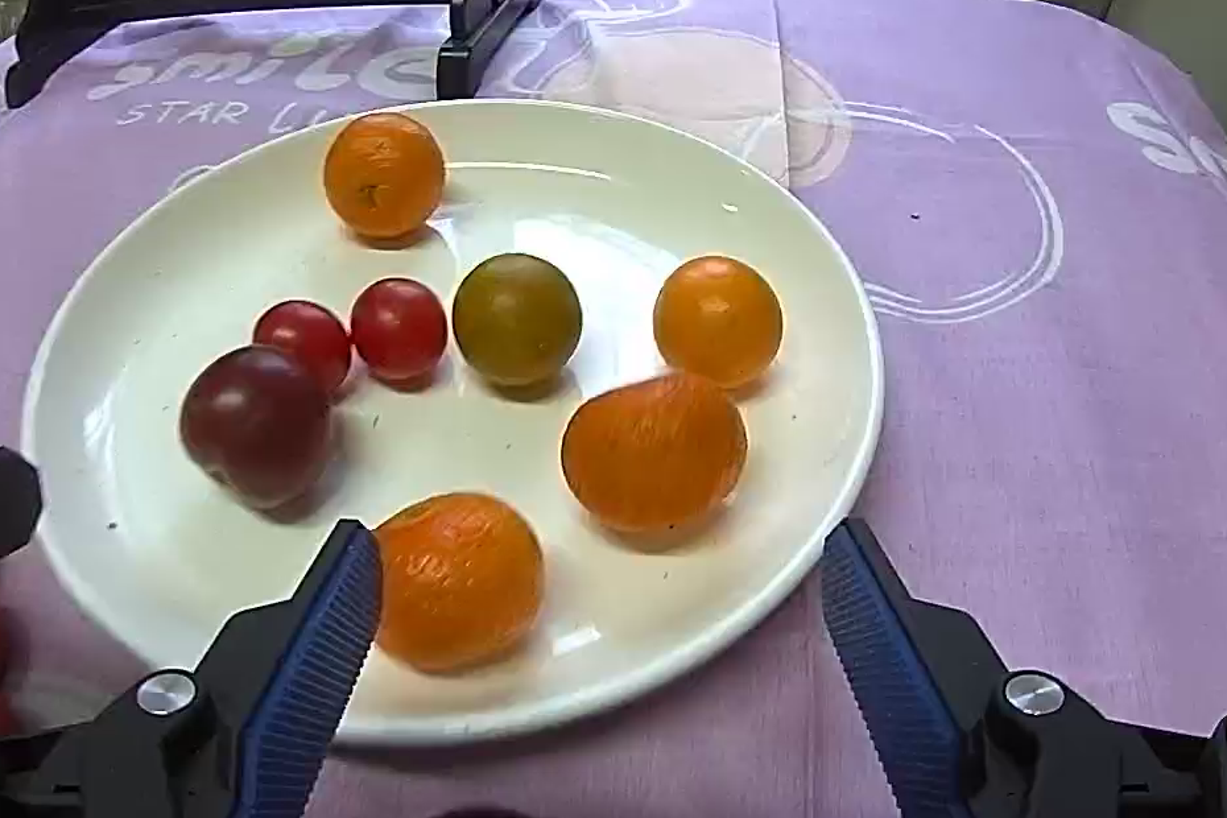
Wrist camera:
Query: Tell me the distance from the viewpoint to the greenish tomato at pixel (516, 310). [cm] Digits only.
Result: 22.6
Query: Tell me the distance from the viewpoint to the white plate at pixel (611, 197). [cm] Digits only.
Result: 30.5
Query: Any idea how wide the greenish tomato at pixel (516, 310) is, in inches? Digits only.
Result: 1.5
